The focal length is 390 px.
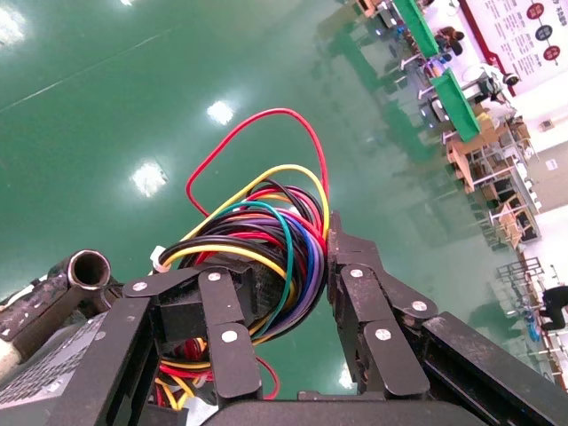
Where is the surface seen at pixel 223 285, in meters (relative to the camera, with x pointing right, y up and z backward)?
(-0.017, -0.021, -0.112)

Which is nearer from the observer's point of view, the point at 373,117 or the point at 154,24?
the point at 154,24

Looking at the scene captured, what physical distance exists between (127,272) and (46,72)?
0.675m

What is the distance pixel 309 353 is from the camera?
166.0cm

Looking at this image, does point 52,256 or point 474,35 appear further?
point 474,35

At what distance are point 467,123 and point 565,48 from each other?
1703 mm

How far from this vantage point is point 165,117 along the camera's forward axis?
1.515 metres

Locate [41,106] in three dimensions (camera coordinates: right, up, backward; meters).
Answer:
(-0.724, 0.319, -1.165)

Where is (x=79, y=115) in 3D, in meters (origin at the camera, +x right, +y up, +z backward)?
(-0.653, 0.310, -1.247)

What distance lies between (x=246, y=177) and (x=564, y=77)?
5.348 meters

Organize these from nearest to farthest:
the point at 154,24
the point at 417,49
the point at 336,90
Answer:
the point at 154,24, the point at 336,90, the point at 417,49

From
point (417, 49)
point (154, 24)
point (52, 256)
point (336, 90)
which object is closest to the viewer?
point (52, 256)

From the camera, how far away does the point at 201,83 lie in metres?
1.734

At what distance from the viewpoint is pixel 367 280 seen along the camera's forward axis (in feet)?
0.372

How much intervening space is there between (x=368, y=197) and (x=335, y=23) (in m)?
1.619

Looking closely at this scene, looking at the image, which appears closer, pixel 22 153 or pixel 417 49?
pixel 22 153

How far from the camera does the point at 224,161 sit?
1.703m

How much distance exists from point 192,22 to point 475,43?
475.3 centimetres

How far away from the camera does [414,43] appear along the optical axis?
4.647 metres

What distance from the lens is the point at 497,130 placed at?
489.7 centimetres

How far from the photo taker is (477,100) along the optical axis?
4.803 m

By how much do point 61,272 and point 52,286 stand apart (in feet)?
0.041

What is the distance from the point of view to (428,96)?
15.477 feet
